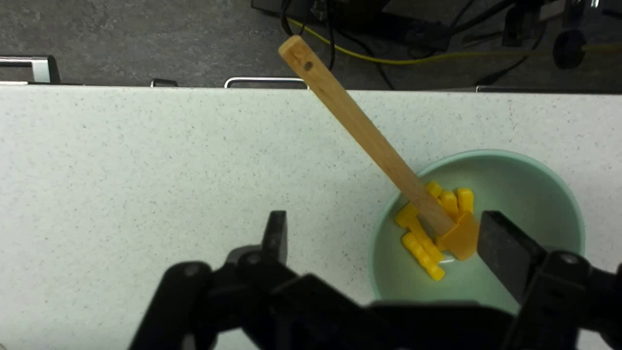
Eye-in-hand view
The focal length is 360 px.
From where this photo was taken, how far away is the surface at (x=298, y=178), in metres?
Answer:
0.357 m.
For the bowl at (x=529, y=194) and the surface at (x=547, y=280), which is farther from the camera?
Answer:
The bowl at (x=529, y=194).
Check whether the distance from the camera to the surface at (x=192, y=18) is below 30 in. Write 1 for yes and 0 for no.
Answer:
0
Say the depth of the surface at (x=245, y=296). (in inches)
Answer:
4.4 in.
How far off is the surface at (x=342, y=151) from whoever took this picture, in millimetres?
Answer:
351 mm.
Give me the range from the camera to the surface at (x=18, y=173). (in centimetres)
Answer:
35.2 cm.
